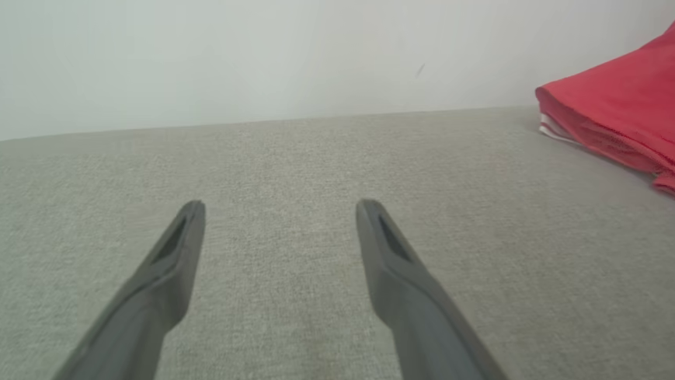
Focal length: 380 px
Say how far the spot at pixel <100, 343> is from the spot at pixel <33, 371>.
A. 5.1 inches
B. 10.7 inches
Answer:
A
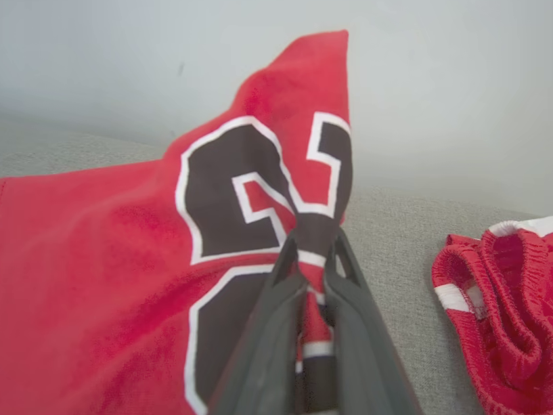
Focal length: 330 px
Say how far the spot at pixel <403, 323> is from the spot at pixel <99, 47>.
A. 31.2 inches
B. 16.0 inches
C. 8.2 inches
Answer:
B
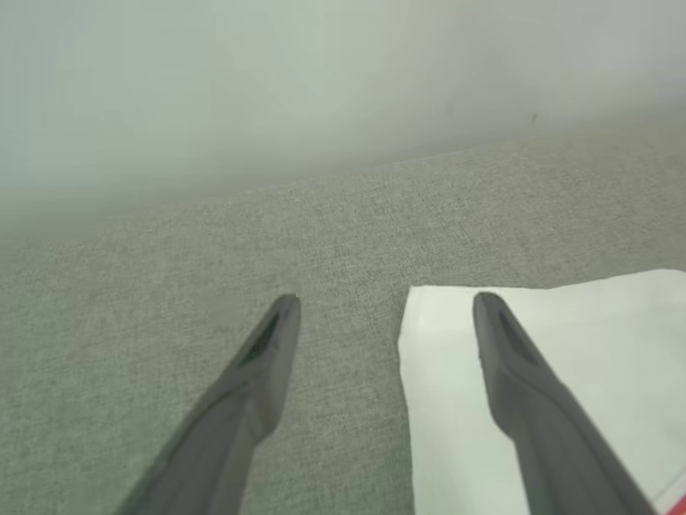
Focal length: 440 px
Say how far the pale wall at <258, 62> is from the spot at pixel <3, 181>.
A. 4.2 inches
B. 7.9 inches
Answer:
B
